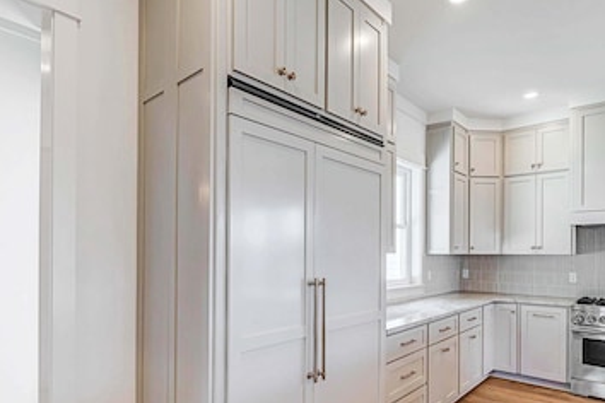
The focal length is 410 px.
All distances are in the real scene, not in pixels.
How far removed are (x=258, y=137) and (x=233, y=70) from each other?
0.27m

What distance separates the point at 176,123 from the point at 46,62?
0.62 meters

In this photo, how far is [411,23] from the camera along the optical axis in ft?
9.55

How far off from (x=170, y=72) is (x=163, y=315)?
1057 millimetres

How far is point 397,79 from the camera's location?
11.1 ft

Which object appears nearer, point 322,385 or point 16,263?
point 322,385

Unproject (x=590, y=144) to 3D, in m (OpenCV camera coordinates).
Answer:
(2.84, -0.53, 4.00)

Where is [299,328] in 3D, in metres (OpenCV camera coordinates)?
(-0.01, 0.60, 1.81)

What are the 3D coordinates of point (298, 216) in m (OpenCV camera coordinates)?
(-0.01, 0.08, 1.86)

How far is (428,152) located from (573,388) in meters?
2.77

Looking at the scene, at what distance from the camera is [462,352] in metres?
3.49

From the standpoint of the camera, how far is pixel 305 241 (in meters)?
1.88

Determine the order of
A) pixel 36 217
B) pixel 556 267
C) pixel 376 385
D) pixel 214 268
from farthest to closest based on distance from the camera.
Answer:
1. pixel 556 267
2. pixel 36 217
3. pixel 376 385
4. pixel 214 268

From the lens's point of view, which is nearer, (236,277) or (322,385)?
(236,277)

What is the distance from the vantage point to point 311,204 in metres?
1.93

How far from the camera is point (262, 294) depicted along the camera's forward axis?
167cm

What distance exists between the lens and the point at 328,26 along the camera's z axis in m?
2.16

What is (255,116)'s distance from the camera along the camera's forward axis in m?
1.74

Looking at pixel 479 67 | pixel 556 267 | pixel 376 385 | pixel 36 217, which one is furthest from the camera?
pixel 556 267

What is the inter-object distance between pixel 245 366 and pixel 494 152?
4098mm

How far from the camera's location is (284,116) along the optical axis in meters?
1.86

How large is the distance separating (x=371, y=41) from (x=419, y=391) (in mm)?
2419

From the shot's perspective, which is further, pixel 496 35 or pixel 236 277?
pixel 496 35
